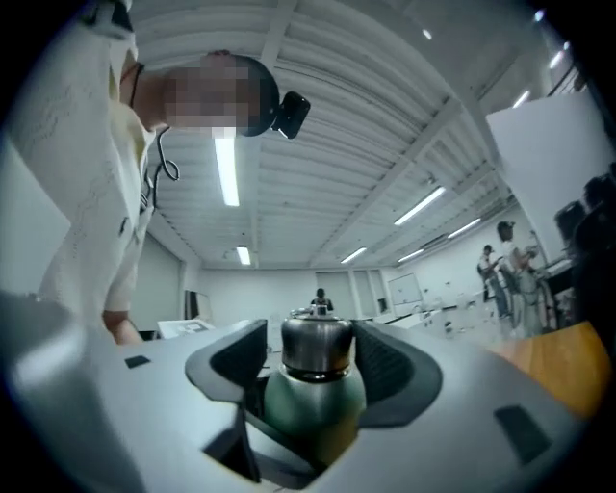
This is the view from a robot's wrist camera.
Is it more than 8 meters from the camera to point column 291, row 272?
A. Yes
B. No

B. No

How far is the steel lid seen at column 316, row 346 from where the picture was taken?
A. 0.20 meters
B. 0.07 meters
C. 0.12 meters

B. 0.07 meters

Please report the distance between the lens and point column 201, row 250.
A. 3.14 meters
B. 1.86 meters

A. 3.14 meters

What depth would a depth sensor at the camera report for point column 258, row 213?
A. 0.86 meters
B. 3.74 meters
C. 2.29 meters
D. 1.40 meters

C. 2.29 meters

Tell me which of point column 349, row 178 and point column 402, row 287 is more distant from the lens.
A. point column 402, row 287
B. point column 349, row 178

A. point column 402, row 287

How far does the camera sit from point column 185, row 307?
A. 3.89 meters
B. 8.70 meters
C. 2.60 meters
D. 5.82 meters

C. 2.60 meters

